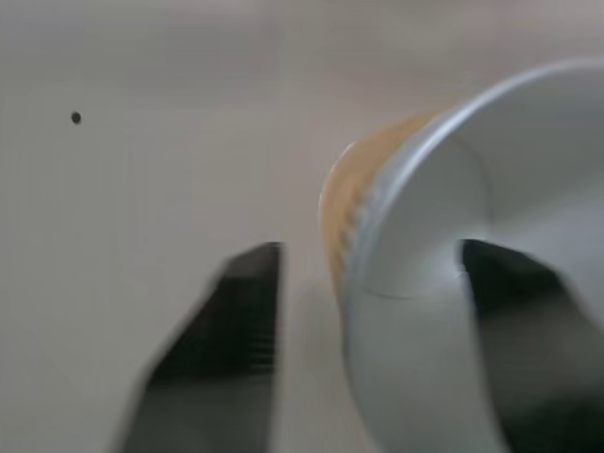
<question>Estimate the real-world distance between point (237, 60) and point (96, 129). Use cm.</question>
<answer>Around 4.6 centimetres, point to point.</answer>
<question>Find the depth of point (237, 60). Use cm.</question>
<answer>Roughly 14.8 centimetres from the viewpoint.</answer>
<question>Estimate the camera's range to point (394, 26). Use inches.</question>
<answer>Roughly 5.9 inches.</answer>
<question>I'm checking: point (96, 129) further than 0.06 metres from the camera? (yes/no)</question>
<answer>Yes.</answer>
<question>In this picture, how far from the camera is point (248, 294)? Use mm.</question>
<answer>Roughly 78 millimetres.</answer>
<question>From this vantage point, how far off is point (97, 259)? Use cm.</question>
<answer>Depth: 15.8 centimetres.</answer>
